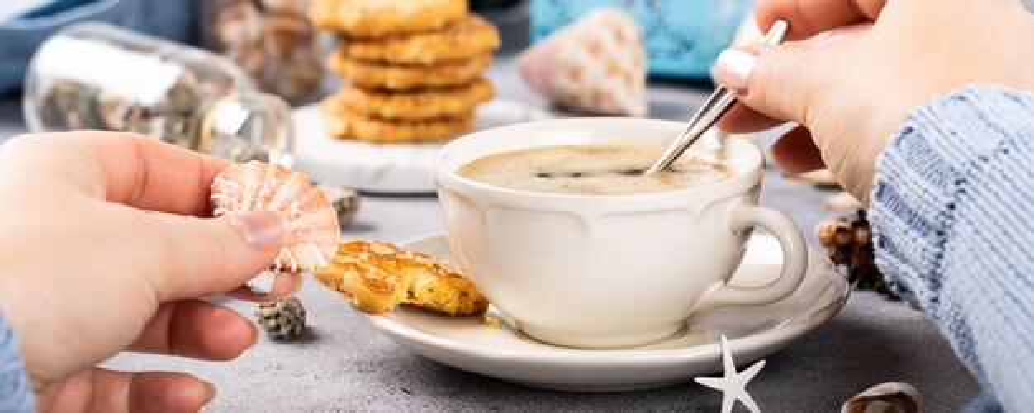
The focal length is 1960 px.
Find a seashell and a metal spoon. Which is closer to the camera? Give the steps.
Seashell: pixel (286, 202), depth ≈ 57.0 cm
Metal spoon: pixel (711, 111), depth ≈ 65.5 cm
Depths: 57.0 < 65.5
Closer: seashell
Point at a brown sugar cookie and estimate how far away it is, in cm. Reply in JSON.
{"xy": [397, 280], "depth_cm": 63.2}
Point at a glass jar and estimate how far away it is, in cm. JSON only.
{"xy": [152, 93], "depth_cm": 92.2}
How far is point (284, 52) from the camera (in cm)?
109.0
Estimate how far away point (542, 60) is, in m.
1.032
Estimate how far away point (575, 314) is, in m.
0.605
